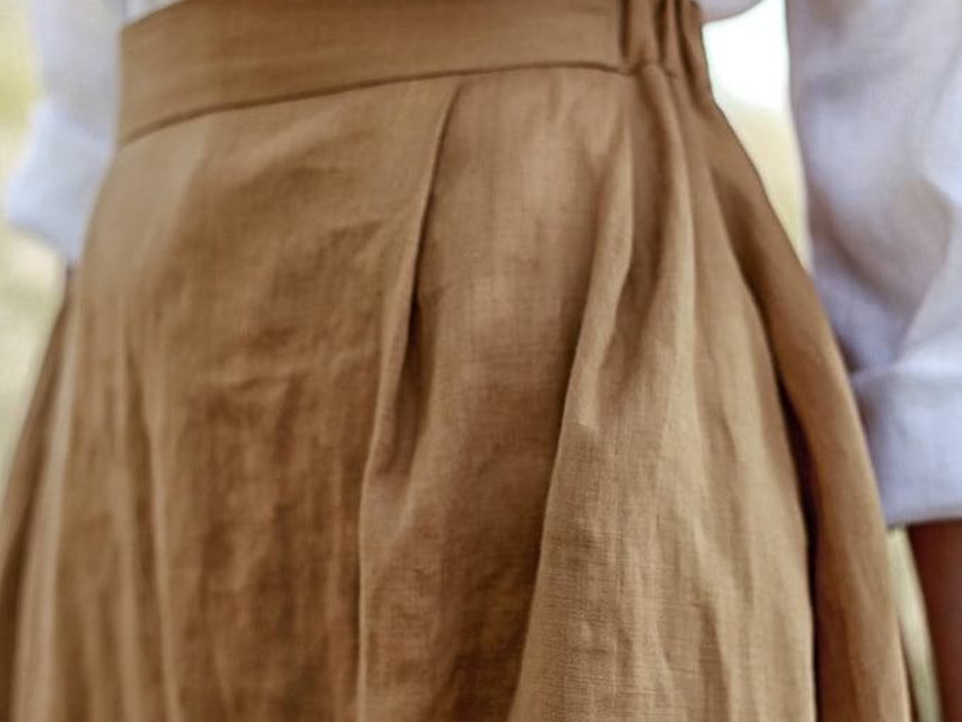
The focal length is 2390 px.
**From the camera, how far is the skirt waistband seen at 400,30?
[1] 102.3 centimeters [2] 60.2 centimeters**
[1] 102.3 centimeters

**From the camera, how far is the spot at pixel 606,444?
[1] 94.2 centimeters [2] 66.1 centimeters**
[1] 94.2 centimeters

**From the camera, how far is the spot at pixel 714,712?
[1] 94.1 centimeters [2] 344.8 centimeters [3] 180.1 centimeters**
[1] 94.1 centimeters

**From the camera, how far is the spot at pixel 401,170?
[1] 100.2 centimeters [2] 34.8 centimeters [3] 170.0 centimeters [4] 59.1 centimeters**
[1] 100.2 centimeters

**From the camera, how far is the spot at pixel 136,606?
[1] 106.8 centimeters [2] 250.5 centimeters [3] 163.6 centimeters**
[1] 106.8 centimeters

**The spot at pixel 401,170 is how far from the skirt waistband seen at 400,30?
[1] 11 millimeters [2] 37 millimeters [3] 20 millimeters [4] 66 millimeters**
[4] 66 millimeters

